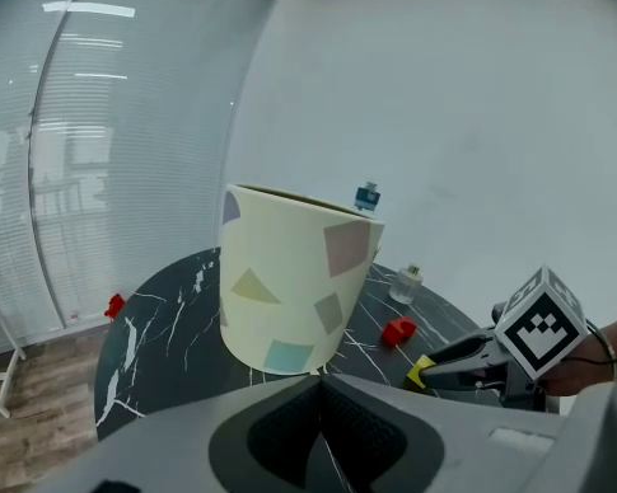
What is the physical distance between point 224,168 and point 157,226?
0.548 metres

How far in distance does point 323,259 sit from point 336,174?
84.1 centimetres

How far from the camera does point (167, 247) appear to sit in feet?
3.561

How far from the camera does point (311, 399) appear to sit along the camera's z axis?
8.1cm

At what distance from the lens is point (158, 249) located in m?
1.048

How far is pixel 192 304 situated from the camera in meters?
0.272

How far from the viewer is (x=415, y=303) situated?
0.460 meters

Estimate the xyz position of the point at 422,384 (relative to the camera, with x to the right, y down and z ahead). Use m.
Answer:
(0.158, 0.186, 0.196)

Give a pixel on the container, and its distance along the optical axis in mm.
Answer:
(293,277), 154 mm

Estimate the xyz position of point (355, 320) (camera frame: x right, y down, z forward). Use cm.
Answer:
(8.6, 13.6, 32.8)

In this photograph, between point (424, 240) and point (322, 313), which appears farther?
point (424, 240)

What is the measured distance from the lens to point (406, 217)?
0.725 metres

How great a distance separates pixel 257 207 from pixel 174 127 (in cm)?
121.0

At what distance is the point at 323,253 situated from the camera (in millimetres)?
150

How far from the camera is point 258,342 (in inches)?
7.01

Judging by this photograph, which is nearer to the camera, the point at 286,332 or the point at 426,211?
the point at 286,332

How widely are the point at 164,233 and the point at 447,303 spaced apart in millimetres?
1460

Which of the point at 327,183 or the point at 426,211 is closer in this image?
the point at 426,211
